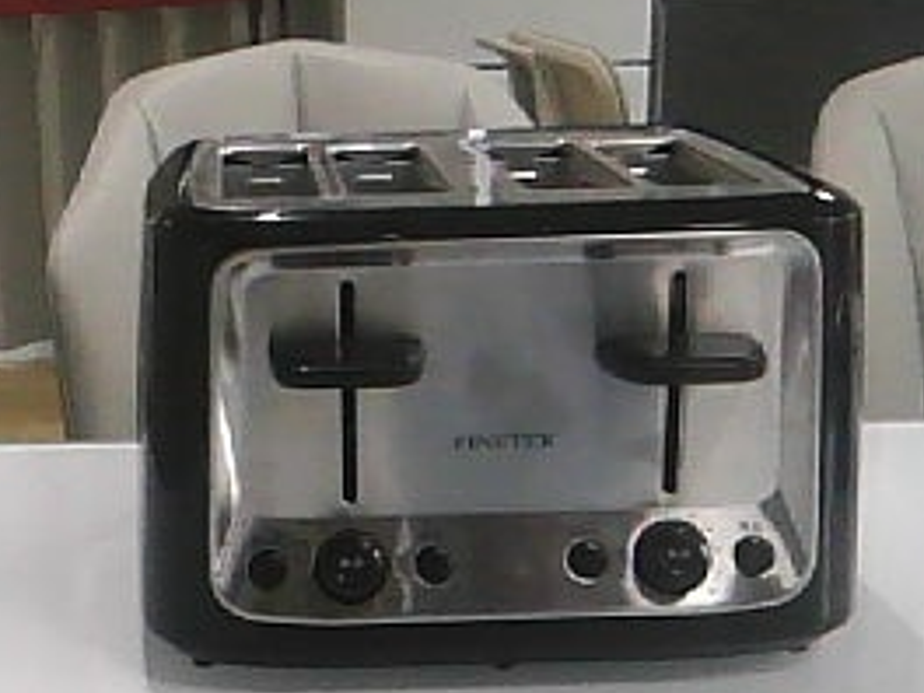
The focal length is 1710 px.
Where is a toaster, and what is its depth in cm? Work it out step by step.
Location: (505, 397)
Endpoints: (145, 401), (855, 390)
Size in pixels = √((855 − 145)² + (401 − 390)²) = 710 px
Actual size ≈ 24.6 cm
Depth = focal length × actual size / size in pixels = 1710 × 24.6 / 710 = 59.2 cm
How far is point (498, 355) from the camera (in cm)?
58.4
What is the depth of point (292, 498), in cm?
59.7
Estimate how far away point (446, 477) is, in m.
0.596
